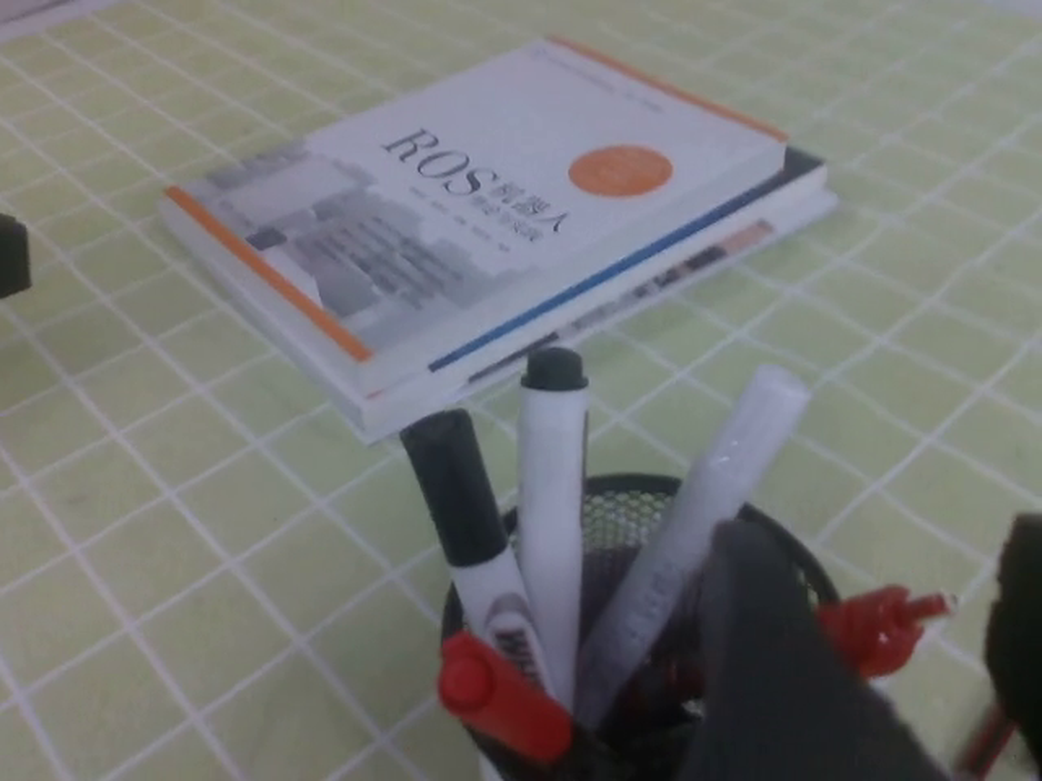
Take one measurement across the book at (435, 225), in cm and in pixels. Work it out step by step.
True span ≈ 27.5 cm
Edge pixels: (244, 303), (726, 109)
Span in pixels = √((726 - 244)² + (303 - 109)²) = 520 px
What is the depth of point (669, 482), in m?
0.25
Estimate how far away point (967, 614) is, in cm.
33.5
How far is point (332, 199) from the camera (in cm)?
49.3
